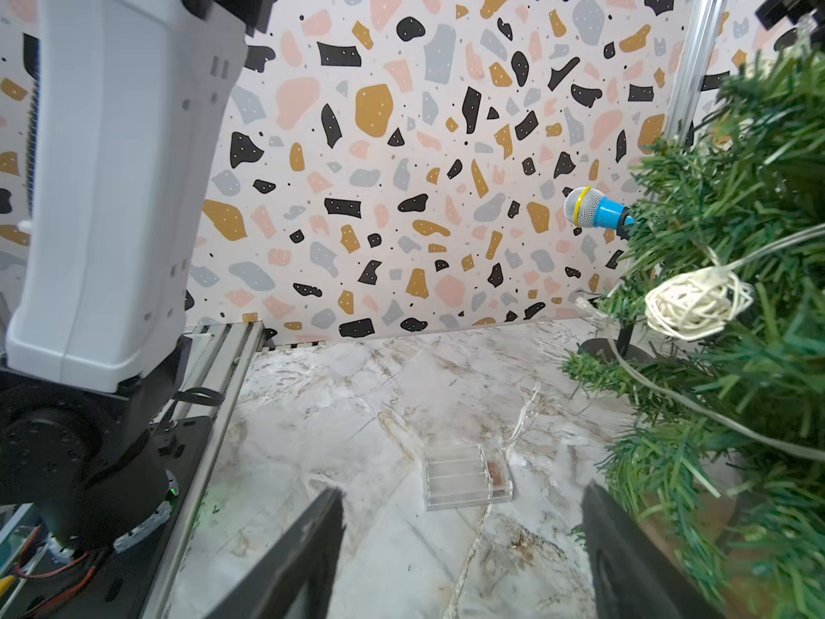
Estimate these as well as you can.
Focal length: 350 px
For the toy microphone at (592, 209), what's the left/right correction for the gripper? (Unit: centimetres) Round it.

17 right

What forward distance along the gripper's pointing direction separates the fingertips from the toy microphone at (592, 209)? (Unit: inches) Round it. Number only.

16

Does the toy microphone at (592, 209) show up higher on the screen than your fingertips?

yes

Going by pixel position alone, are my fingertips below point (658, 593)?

no

